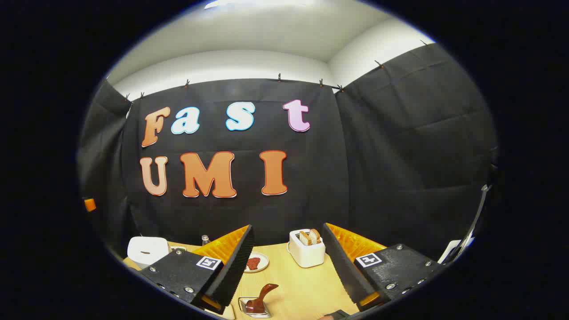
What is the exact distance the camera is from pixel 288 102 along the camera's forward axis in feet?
3.105

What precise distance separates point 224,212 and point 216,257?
80.5cm

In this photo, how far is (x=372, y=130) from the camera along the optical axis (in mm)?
793

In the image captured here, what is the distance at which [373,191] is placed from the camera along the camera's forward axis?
761 millimetres

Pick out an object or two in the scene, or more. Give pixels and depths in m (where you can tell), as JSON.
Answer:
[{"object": "round plate", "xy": [264, 263], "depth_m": 0.532}, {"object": "glossy brown wooden spoon", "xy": [258, 302]}, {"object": "boxy white toaster", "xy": [306, 253], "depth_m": 0.468}]

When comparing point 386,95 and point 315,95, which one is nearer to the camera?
point 386,95

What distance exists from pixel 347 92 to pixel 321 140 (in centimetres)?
56.6

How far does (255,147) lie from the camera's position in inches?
33.72

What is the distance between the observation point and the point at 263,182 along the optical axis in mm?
850

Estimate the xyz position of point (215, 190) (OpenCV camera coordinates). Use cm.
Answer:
(-42.1, 18.2, 76.4)

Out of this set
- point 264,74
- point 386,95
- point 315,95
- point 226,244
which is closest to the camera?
point 226,244

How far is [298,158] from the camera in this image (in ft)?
3.029

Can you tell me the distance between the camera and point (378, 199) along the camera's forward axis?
28.09 inches

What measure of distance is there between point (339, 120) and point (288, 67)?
45.06 inches

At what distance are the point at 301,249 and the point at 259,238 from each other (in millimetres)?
429

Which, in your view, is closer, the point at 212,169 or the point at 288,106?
the point at 212,169

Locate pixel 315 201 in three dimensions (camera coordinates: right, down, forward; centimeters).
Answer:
(19.7, 28.9, 92.3)

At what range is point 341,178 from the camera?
3.136 feet
